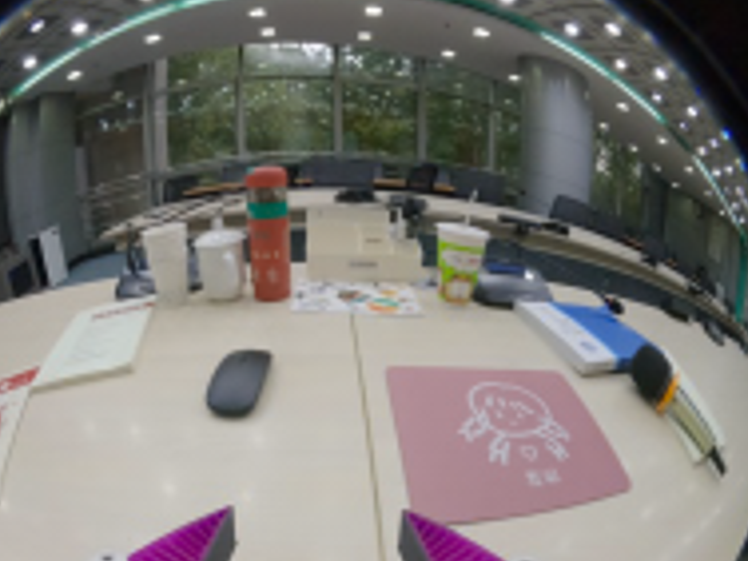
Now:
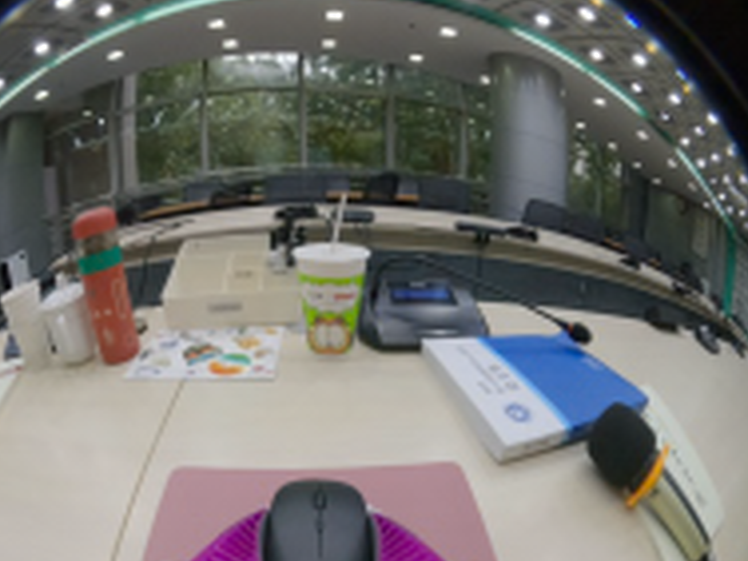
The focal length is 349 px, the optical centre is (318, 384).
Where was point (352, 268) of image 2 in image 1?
[478, 242]
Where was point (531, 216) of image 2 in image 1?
[558, 212]
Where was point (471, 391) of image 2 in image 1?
[558, 332]
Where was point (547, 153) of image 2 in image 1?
[572, 152]
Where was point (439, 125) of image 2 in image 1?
[465, 117]
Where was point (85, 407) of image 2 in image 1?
[264, 331]
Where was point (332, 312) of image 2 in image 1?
[465, 271]
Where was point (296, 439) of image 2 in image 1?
[461, 352]
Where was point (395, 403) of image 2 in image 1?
[511, 337]
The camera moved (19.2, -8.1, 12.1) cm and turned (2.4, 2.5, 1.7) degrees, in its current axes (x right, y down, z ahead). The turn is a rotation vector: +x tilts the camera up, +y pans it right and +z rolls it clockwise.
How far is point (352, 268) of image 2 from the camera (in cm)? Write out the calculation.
In image 1: (478, 242)
Lens distortion: too large to triangulate
Depth by eye ≈ 37.8 cm
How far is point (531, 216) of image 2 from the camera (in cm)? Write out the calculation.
In image 1: (558, 212)
Lens distortion: too large to triangulate
Depth by eye ≈ 268.1 cm
